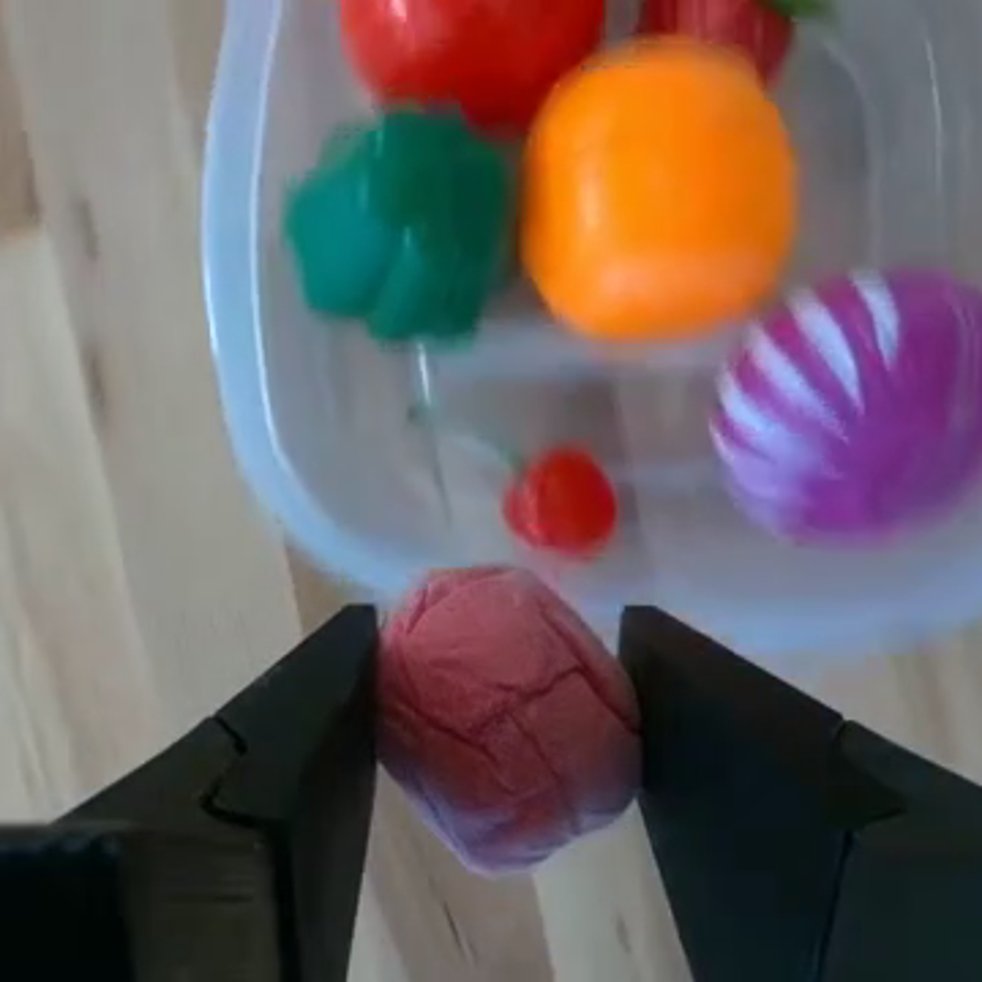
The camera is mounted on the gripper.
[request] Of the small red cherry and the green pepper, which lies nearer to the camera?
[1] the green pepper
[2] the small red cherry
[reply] 1
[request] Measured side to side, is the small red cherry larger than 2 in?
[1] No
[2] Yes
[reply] 1
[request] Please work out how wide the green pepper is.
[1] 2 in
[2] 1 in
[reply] 1
